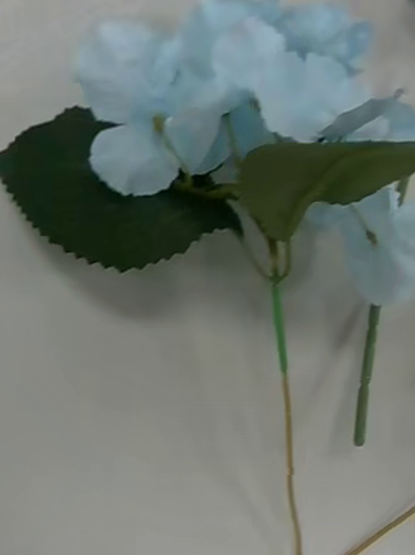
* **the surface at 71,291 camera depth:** 10 inches
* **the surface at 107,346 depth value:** 11 inches
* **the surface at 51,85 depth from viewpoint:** 10 inches
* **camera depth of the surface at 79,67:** 10 inches
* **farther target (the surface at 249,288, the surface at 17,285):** The surface at 249,288
